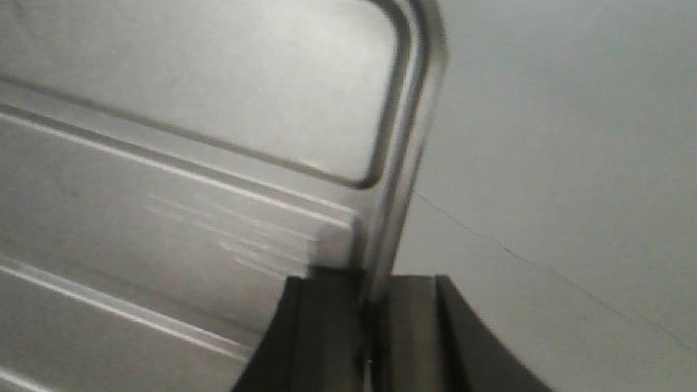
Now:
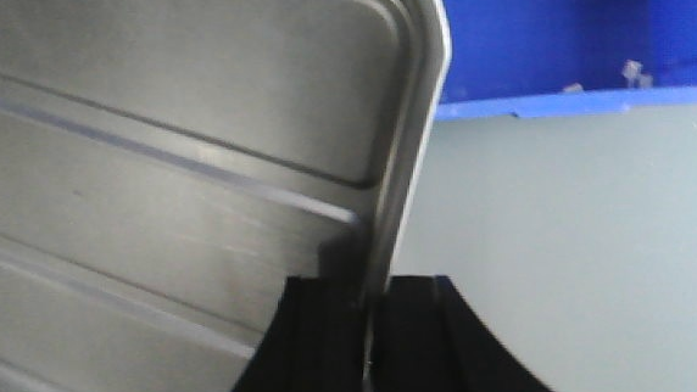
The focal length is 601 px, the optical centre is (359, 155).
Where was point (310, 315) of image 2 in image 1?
on the gripper
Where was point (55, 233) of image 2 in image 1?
[149, 238]
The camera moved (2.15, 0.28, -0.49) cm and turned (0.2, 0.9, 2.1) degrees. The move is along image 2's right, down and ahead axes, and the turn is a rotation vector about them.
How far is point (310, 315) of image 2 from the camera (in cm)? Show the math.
In image 1: it moves with the camera, so can't triangulate
Depth by eye: about 9.5 cm
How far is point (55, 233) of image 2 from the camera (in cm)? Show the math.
In image 1: (149, 238)
Lens distortion: small
Corrected for the turn = (149, 238) rotated by (-0.2, -0.9, -2.1) degrees = (141, 248)
Disparity in x = 141 - 55 = 86 px
Pixels from centre = 141 - 359 = -218 px
Depth = (focal length * move right - pixels from centre * move ahead) / disparity = (601 * 2.15 - (-218) * (-0.49)) / 86 = (1292.15 - 106.82) / 86 = 1185.33 / 86 = 13.8 cm
